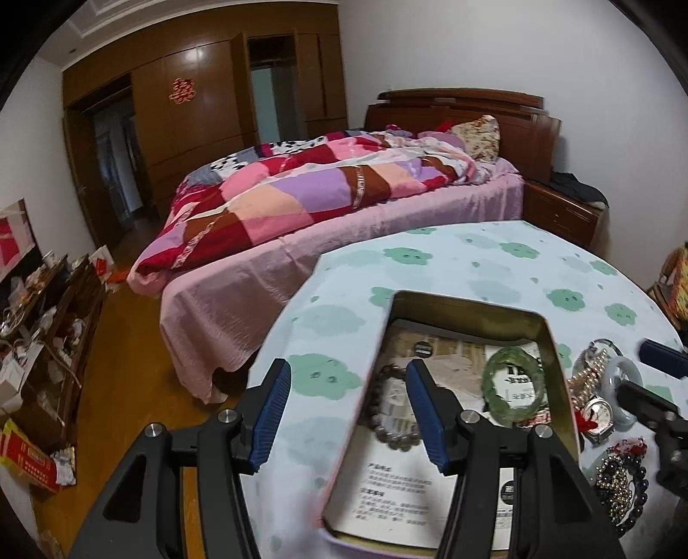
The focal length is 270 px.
What is the distance between the tin at (469, 303) and the leaflet at (409, 490), measured point to point? Roughly is fine. Say it as you would aloud.

Sixteen centimetres

Distance of the tin at (469, 303) from the lens? Roughly is fine. Say it as you would aloud.

Twenty-one centimetres

So how far away from us is the leaflet at (409, 490) in this picture? Roughly is fine. Say it as you would aloud.

Thirteen centimetres

Tell me how far into the scene the point at (302, 117) sits, measured from the camera. Roughly is fine. Say it as you would aloud.

Two hundred sixty-five centimetres

What depth does the camera see the point at (285, 425) at? Roughly is fine. Say it as you would aloud.

Eighteen centimetres

Find the depth of the point at (342, 433). Roughly is fine. Say it as you would aloud.

Seventeen centimetres

which one closer to camera, the point at (207, 106) or the point at (163, 353)?

The point at (163, 353)

From this vantage point, how far off is the point at (529, 228)? Roughly is fine. Say it as you would aloud.

Forty centimetres

